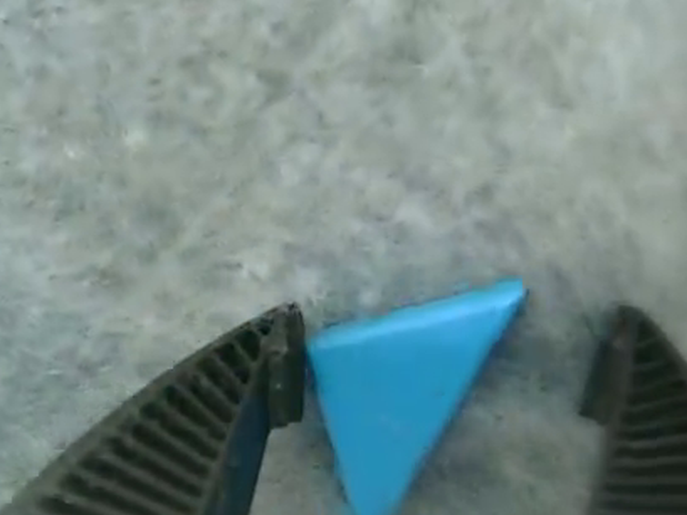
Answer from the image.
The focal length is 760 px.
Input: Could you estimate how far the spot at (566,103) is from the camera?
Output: In camera coordinates, the spot at (566,103) has a depth of 4.4 in.
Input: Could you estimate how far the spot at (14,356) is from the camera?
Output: In camera coordinates, the spot at (14,356) has a depth of 5.2 in.
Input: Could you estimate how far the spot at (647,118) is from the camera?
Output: In camera coordinates, the spot at (647,118) has a depth of 4.3 in.
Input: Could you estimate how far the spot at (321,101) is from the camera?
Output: In camera coordinates, the spot at (321,101) has a depth of 4.6 in.
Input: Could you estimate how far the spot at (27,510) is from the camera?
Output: In camera coordinates, the spot at (27,510) has a depth of 3.3 in.
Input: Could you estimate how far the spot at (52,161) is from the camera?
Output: In camera coordinates, the spot at (52,161) has a depth of 4.9 in.
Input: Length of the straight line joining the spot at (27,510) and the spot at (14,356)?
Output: The spot at (14,356) lies at a distance from the spot at (27,510) of about 2.1 in.
